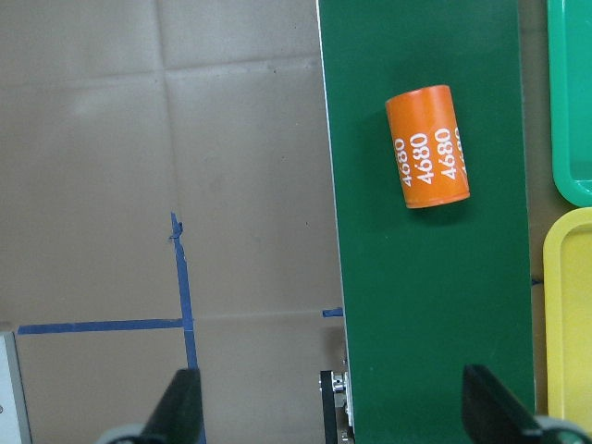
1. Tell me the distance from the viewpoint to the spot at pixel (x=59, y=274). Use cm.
I'd estimate 44.3 cm.
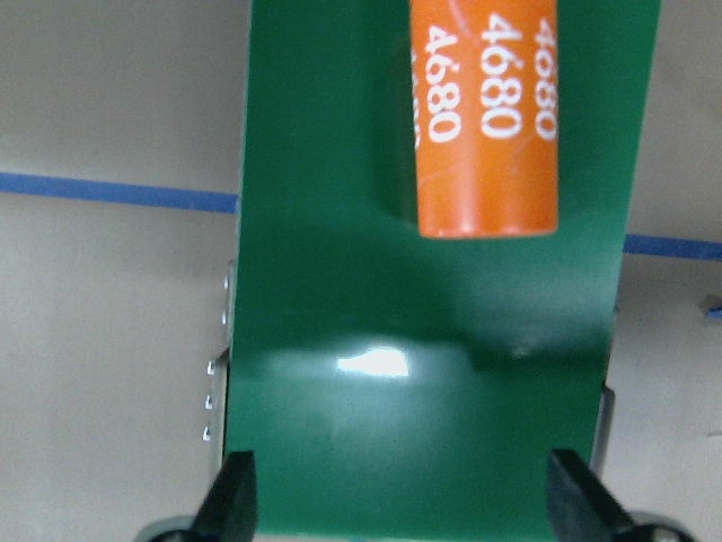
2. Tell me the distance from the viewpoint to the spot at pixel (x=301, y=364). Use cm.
I'd estimate 20.3 cm.
